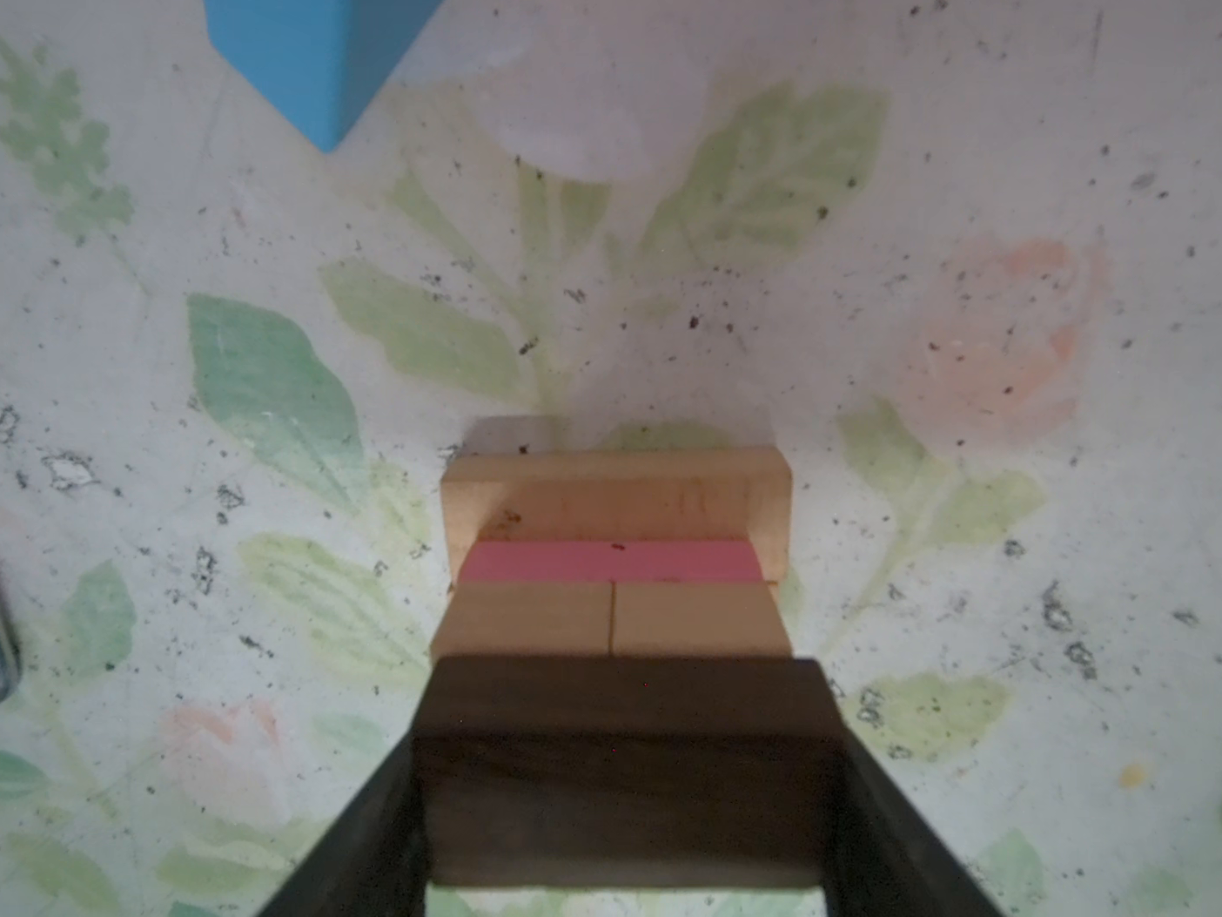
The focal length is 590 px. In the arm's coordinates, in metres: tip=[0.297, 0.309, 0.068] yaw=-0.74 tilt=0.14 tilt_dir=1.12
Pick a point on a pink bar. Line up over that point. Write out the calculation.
Pink bar: at (567, 559)
Going straight down, the gripper lands at: (621, 762)
Gap right in the picture ≈ -0.012 m
Gap up in the picture ≈ 0.016 m
Picture right, in the arm's axes = (cos(yaw), sin(yaw)) = (cos(-0.74), sin(-0.74)) = (0.738, -0.674)
Picture up, in the arm's axes = (-sin(yaw), cos(yaw)) = (0.674, 0.738)
Move = gap right × picture right + gap up × picture up = -0.012 × (0.738, -0.674) + 0.016 × (0.674, 0.738) = (0.002, 0.020) m
Target = tip + move = (0.297, 0.309) + (0.002, 0.020) = (0.299, 0.329) m
Distance to move = √(0.002² + 0.020²) = 0.02010 m
Lined up before moving (within 0.02 m)? 0.02010 ≥ 0.02, so no
